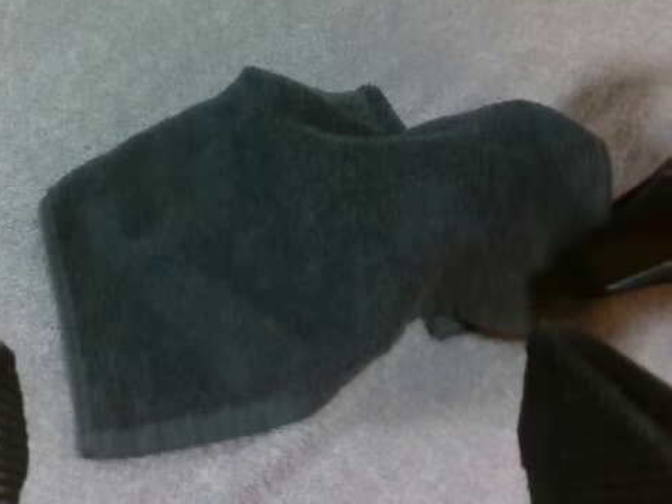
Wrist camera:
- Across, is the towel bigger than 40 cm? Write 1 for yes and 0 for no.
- 0
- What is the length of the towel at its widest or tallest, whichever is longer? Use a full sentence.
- The physical length of the towel comes to roughly 27.4 cm.
